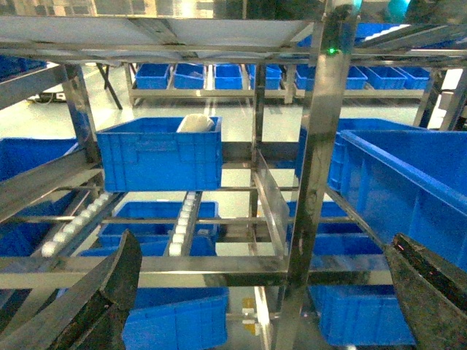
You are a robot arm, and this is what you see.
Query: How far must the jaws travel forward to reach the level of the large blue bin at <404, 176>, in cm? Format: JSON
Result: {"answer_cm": 32.3}
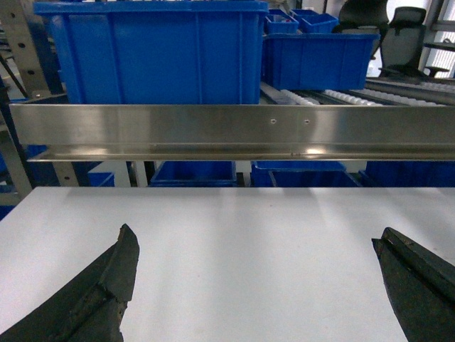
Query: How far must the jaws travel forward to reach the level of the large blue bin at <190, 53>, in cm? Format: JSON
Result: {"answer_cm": 41.6}
